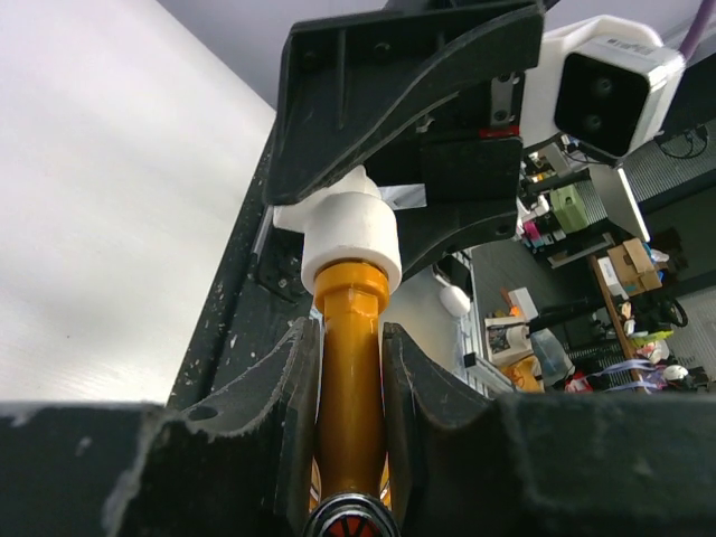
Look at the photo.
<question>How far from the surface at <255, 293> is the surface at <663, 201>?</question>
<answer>about 457.1 cm</answer>
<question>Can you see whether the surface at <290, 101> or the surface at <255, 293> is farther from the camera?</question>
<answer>the surface at <255, 293></answer>
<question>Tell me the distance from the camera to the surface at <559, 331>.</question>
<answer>about 380.8 cm</answer>
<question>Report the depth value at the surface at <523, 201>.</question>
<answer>about 146.7 cm</answer>
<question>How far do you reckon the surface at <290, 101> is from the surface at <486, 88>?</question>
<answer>about 9.3 cm</answer>
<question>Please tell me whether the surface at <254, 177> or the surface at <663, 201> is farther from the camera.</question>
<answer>the surface at <663, 201></answer>
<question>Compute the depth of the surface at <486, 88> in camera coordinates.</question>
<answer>about 20.2 cm</answer>
